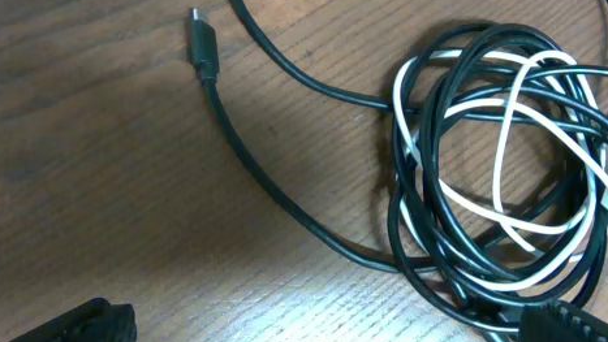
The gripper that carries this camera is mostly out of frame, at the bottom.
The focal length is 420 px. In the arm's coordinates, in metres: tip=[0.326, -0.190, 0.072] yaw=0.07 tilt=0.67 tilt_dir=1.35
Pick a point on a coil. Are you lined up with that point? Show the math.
Coil: at (418, 203)
Where the gripper would land if lowered straight down: (283, 292)
Gap right in the image ≈ 0.051 m
Gap up in the image ≈ 0.037 m
Image right, in the arm's axes = (cos(yaw), sin(yaw)) = (cos(0.07), sin(0.07)) = (0.998, 0.070)
Image up, in the arm's axes = (-sin(yaw), cos(yaw)) = (-0.070, 0.998)
Move = gap right × image right + gap up × image up = 0.051 × (0.998, 0.070) + 0.037 × (-0.070, 0.998) = (0.048, 0.040) m
Target = tip + move = (0.326, -0.190) + (0.048, 0.040) = (0.374, -0.150) m
Length of the move = √(0.048² + 0.040²) = 0.062 m
Lined up (within 0.02 m)? 0.062 ≥ 0.02, so no
